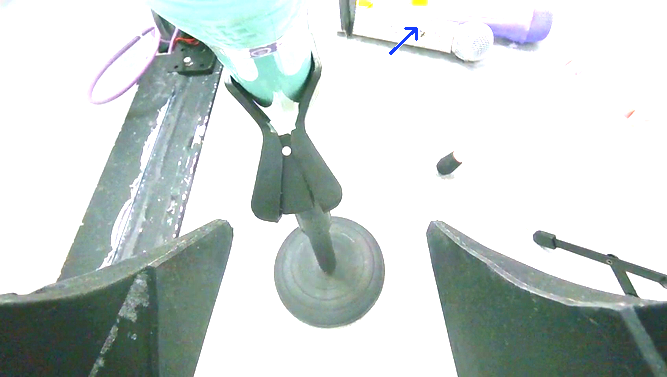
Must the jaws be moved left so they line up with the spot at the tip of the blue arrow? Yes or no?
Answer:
No
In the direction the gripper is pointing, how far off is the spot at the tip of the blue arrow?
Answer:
39.4 centimetres
